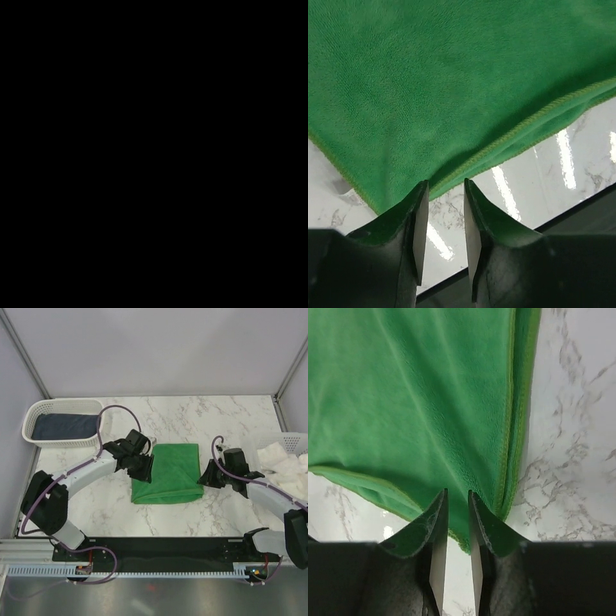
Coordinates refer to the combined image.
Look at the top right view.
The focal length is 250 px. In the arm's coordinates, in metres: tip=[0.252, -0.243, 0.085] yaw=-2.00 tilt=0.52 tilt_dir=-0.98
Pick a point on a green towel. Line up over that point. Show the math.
Green towel: at (431, 83)
Where the gripper would land: (423, 146)
Error right in the picture ≈ 0.007 m
Error up in the picture ≈ 0.049 m
Picture right, in the arm's axes = (cos(yaw), sin(yaw)) = (cos(-2.00), sin(-2.00)) = (-0.416, -0.909)
Picture up, in the arm's axes = (-sin(yaw), cos(yaw)) = (0.909, -0.416)
Move = error right × picture right + error up × picture up = 0.007 × (-0.416, -0.909) + 0.049 × (0.909, -0.416) = (0.042, -0.027) m
Goal = tip + move = (0.252, -0.243) + (0.042, -0.027) = (0.294, -0.270) m
Distance to move = √(0.042² + (-0.027)²) = 0.050 m
Lined up already (within 0.02 m)? 0.050 ≥ 0.02, so no
